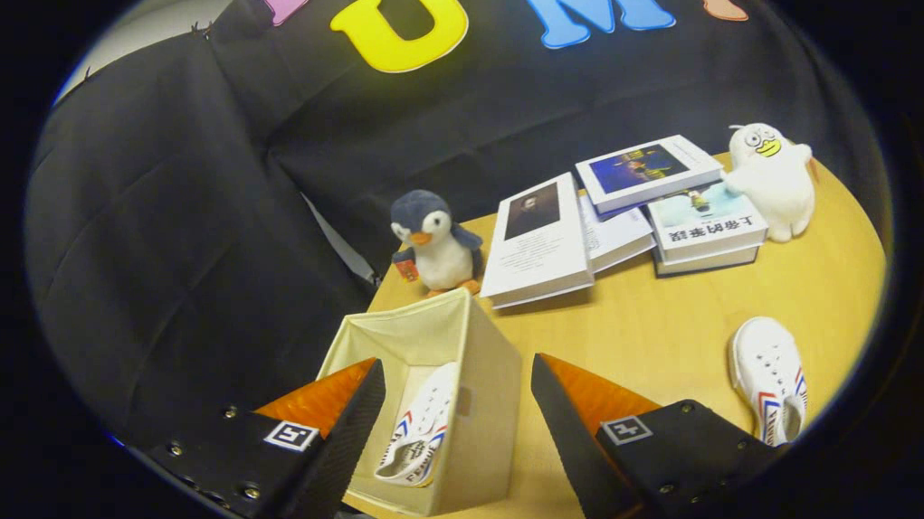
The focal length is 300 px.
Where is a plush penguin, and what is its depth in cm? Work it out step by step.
Pixel: (442, 250)
Edges: (404, 242), (481, 242)
Size in the image = 481 - 404 = 77 px
Real size ~ 13.5 cm
Distance = focal length * real size / size in the image = 300 * 13.5 / 77 = 52.6 cm
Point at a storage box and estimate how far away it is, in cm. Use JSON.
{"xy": [433, 333], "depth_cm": 35.0}
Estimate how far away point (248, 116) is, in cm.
81.2
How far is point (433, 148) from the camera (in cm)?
77.7
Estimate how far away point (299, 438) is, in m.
0.062
